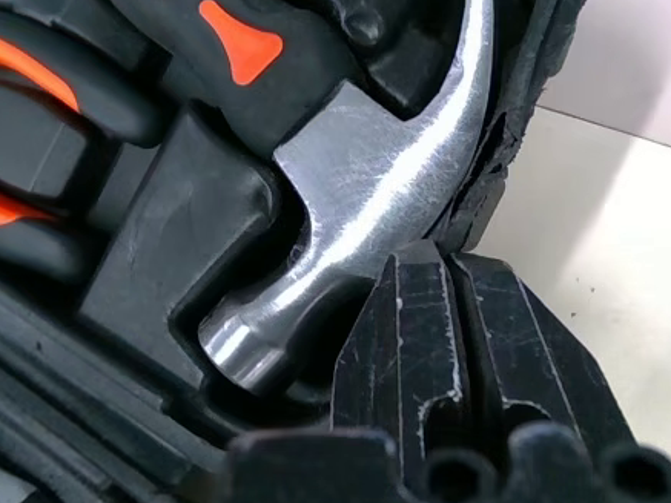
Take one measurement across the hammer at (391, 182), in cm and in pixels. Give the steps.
True size ≈ 3.2 cm
Opposite edges: (315, 115), (435, 222)
Apparent size = √((435 − 315)² + (222 − 115)²) = 161 px
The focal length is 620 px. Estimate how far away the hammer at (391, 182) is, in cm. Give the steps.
Distance = focal length × true size ÷ apparent size = 620 × 3.2 ÷ 161 = 12.3 cm
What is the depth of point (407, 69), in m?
0.12
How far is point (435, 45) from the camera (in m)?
0.13
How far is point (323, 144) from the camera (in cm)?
12.1
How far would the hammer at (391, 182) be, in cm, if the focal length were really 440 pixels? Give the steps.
Distance = focal length × true size ÷ apparent size = 440 × 3.2 ÷ 161 = 8.7 cm
